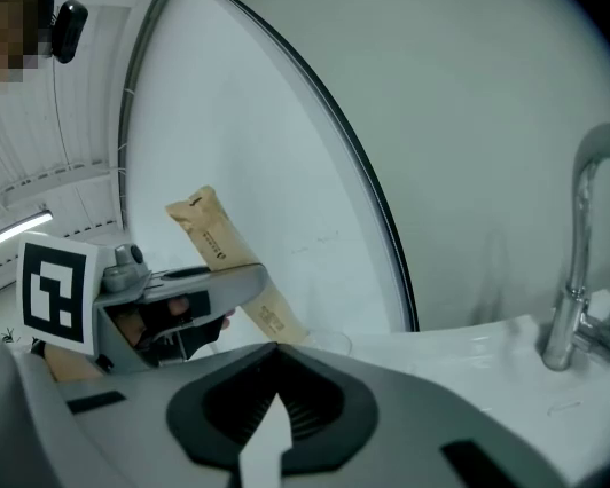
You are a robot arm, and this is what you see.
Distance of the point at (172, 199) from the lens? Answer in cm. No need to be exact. 62 centimetres.
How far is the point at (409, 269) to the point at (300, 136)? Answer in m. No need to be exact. 0.33 metres.
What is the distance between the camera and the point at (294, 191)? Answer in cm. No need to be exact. 29 centimetres.
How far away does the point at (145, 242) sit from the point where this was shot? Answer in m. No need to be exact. 1.36 metres.
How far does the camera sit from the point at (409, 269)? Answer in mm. 347 millimetres.
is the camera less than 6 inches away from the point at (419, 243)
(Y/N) N.
